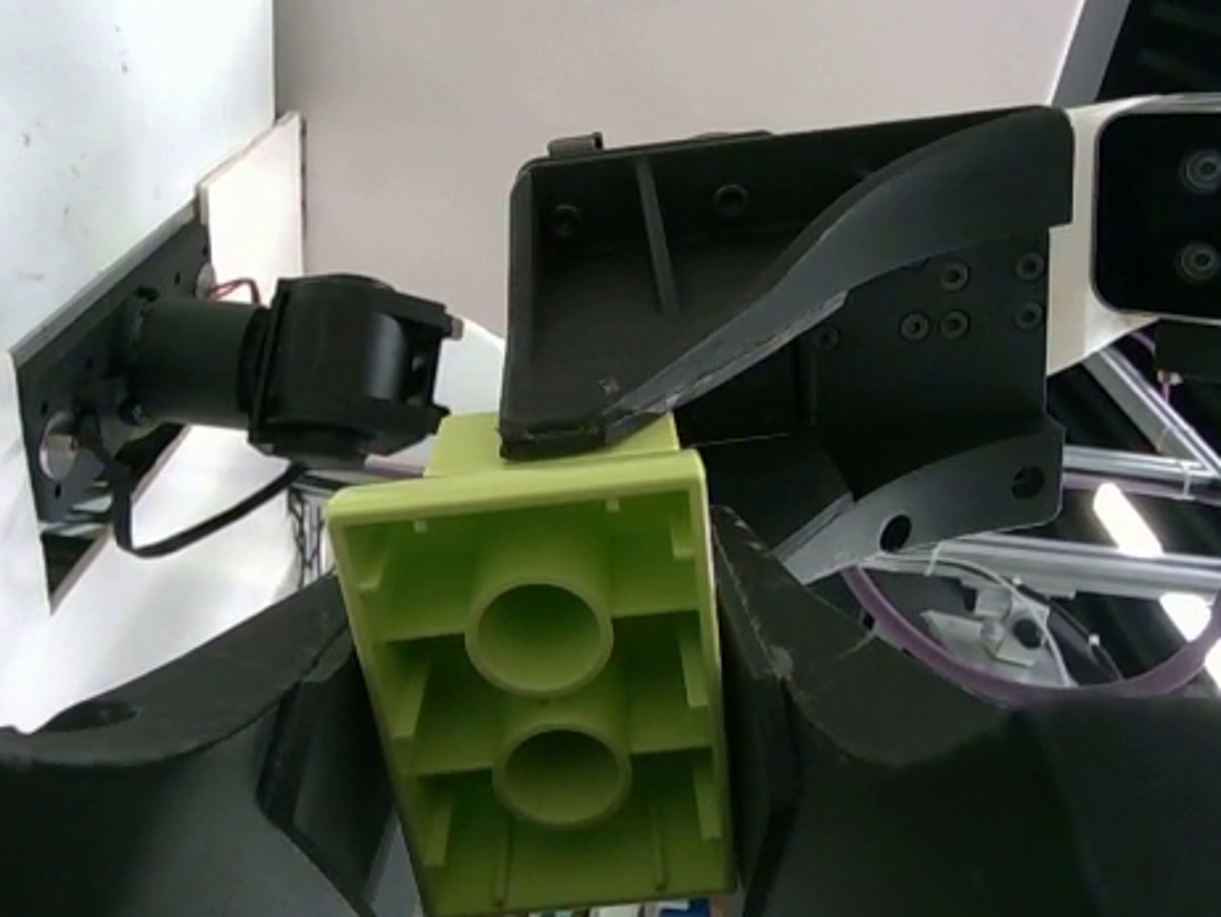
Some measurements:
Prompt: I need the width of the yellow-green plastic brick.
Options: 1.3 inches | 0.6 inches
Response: 1.3 inches

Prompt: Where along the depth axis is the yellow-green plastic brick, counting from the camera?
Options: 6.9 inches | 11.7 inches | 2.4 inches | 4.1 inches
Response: 4.1 inches

